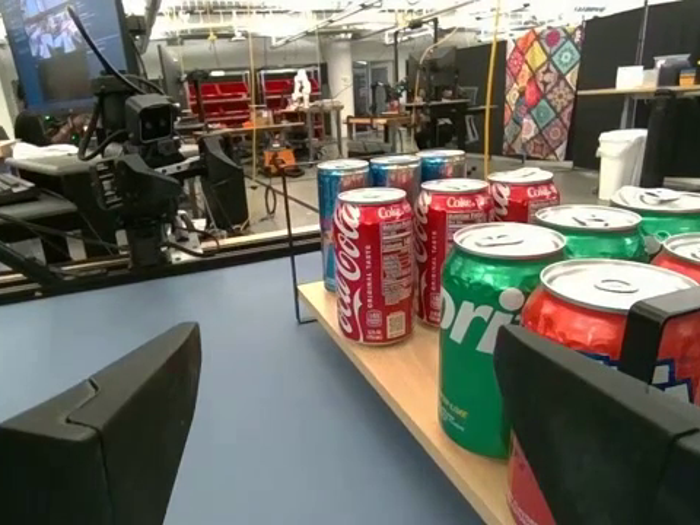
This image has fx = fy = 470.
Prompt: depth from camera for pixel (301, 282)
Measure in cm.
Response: ~66.9 cm

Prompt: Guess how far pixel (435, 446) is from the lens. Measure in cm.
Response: ~28.4 cm

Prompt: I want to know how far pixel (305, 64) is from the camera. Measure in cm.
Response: ~484.4 cm

